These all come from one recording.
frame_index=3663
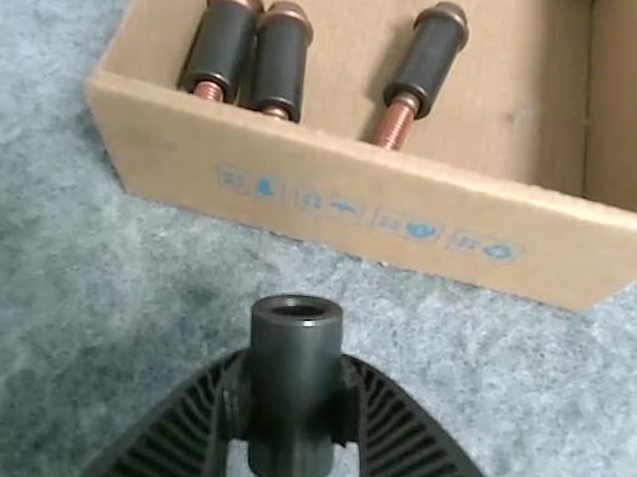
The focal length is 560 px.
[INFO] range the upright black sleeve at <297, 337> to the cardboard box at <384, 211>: 5.3 centimeters
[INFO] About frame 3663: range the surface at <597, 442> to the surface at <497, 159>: 9.8 centimeters
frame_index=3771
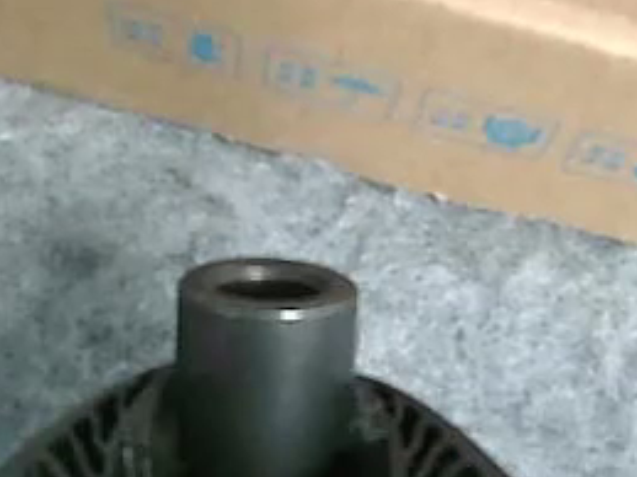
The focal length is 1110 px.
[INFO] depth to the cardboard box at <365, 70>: 14.9 centimeters
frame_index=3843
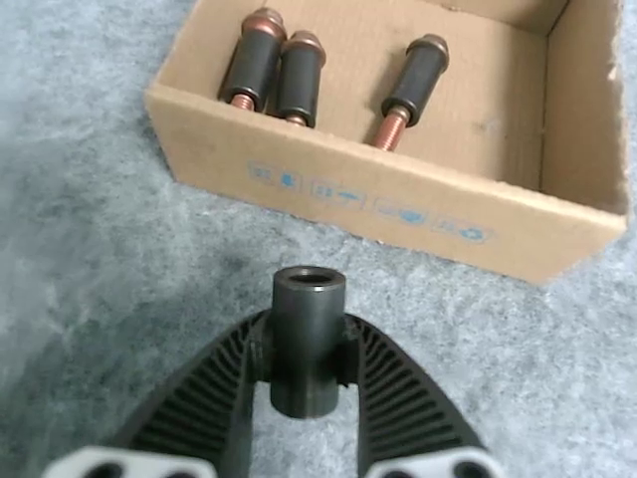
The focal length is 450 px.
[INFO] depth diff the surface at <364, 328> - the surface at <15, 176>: -5.3 centimeters
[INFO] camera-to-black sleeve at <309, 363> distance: 11.3 centimeters
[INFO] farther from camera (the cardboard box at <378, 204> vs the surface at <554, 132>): the surface at <554, 132>
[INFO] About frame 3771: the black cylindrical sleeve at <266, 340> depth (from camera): 11.2 centimeters
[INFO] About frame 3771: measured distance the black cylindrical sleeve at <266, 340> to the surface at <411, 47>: 4.9 centimeters
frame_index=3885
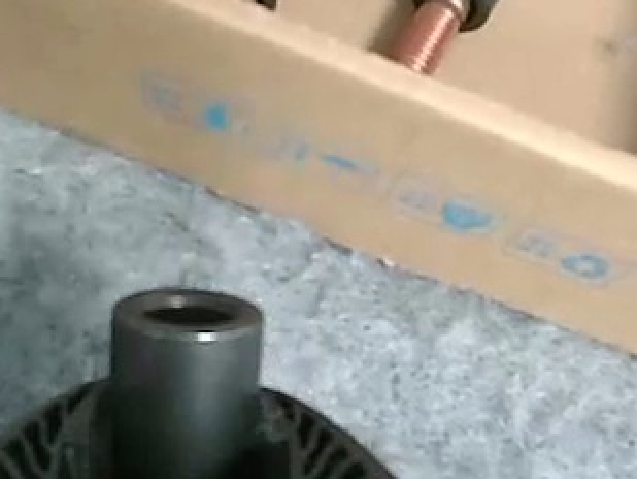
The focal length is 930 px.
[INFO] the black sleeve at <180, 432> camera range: 11.1 centimeters
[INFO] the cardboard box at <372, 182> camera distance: 15.8 centimeters
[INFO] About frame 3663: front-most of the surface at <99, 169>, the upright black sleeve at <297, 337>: the upright black sleeve at <297, 337>
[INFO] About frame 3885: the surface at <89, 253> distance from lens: 16.6 centimeters
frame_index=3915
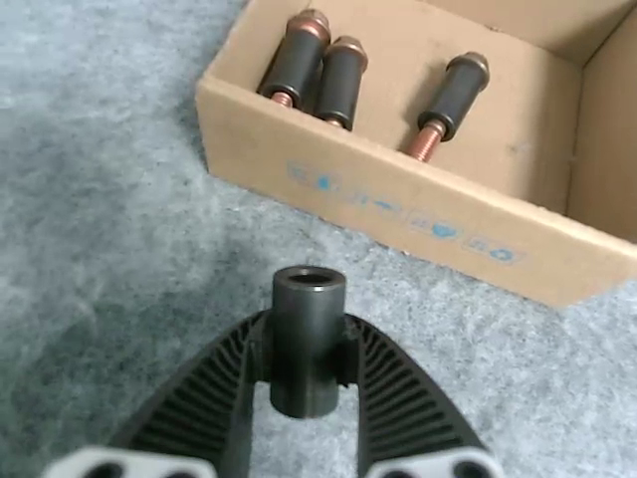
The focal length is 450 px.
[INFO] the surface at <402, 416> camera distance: 8.6 centimeters
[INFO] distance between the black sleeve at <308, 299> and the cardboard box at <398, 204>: 5.7 centimeters
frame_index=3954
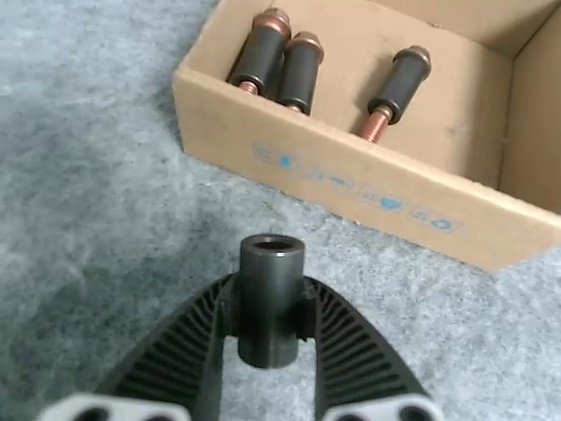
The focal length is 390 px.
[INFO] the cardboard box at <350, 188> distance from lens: 15.6 centimeters
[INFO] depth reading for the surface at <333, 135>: 13.4 centimeters
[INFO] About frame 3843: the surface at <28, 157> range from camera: 17.6 centimeters
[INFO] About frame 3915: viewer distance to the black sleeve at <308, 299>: 11.0 centimeters
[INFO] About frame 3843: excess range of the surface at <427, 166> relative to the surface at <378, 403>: 4.3 centimeters
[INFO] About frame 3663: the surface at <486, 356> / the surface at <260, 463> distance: 8.1 centimeters
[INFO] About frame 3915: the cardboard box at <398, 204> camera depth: 15.1 centimeters
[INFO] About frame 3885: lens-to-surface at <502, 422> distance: 17.3 centimeters
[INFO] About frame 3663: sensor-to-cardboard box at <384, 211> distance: 15.1 centimeters
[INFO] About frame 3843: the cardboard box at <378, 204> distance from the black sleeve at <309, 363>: 6.4 centimeters
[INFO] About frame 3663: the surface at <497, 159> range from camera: 20.1 centimeters
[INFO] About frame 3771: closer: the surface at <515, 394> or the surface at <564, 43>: the surface at <564, 43>
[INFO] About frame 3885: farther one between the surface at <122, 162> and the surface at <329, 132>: the surface at <122, 162>
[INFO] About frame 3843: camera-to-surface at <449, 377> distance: 15.9 centimeters
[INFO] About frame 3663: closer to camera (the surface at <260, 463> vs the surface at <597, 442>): the surface at <260, 463>
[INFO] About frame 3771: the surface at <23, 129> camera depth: 17.5 centimeters
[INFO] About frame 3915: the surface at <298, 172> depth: 15.5 centimeters
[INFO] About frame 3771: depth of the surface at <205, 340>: 11.4 centimeters
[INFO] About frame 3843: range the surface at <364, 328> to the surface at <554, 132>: 14.0 centimeters
